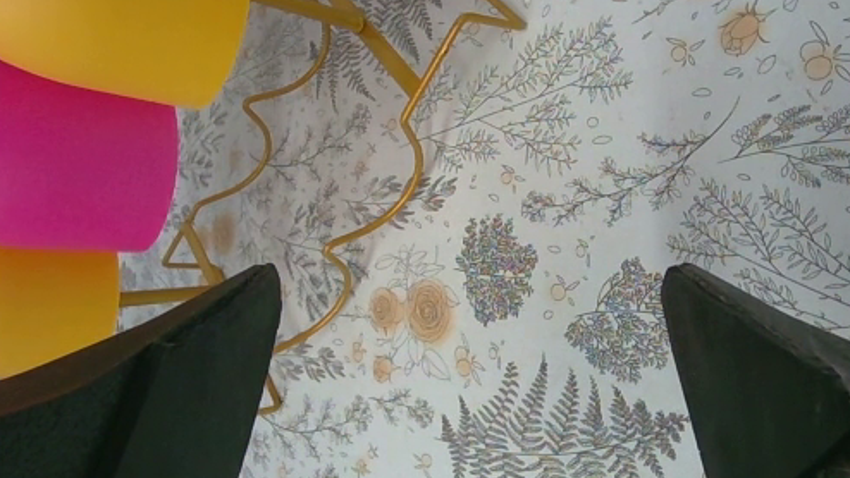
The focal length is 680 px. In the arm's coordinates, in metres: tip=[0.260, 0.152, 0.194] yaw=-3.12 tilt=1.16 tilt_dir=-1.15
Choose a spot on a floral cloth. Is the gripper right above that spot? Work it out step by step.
Floral cloth: at (754, 85)
Spot straight below the gripper: (767, 279)
Gap right in the picture ~ 0.001 m
Gap up in the picture ~ 0.085 m
Picture right, in the arm's axes = (cos(yaw), sin(yaw)) = (cos(-3.12), sin(-3.12)) = (-1.000, -0.022)
Picture up, in the arm's axes = (-sin(yaw), cos(yaw)) = (0.022, -1.000)
Move = gap right * picture right + gap up * picture up = 0.001 * (-1.000, -0.022) + 0.085 * (0.022, -1.000) = (0.001, -0.085) m
Goal = tip + move = (0.260, 0.152) + (0.001, -0.085) = (0.261, 0.067) m
Length of the move = sqrt(0.001**2 + (-0.085)**2) = 0.085 m
Lined up (within 0.02 m)? 0.085 >= 0.02, so no
